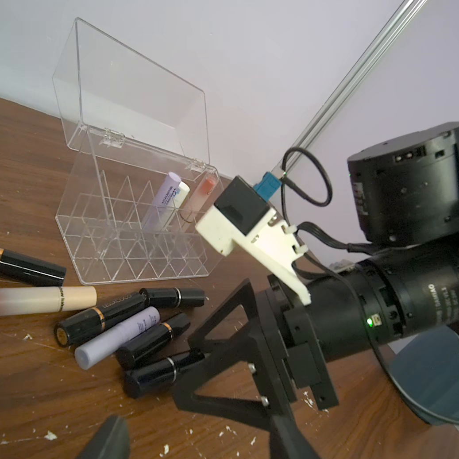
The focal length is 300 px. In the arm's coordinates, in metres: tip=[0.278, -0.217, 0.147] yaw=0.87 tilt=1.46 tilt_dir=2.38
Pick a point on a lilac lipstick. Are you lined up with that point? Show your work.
Lilac lipstick: at (167, 195)
Going straight down, the gripper lands: below the picture
Error right in the picture ≈ 0.000 m
Error up in the picture ≈ 0.288 m
Picture right, in the arm's axes = (cos(yaw), sin(yaw)) = (cos(0.87), sin(0.87)) = (0.645, 0.764)
Picture up, in the arm's axes = (-sin(yaw), cos(yaw)) = (-0.764, 0.645)
Move = error right × picture right + error up × picture up = 0.000 × (0.645, 0.764) + 0.288 × (-0.764, 0.645) = (-0.220, 0.186) m
New position = tip + move = (0.278, -0.217) + (-0.220, 0.186) = (0.058, -0.031) m
Distance to move = √((-0.220)² + 0.186²) = 0.288 m
Lined up (within 0.02 m)? 0.288 ≥ 0.02, so no
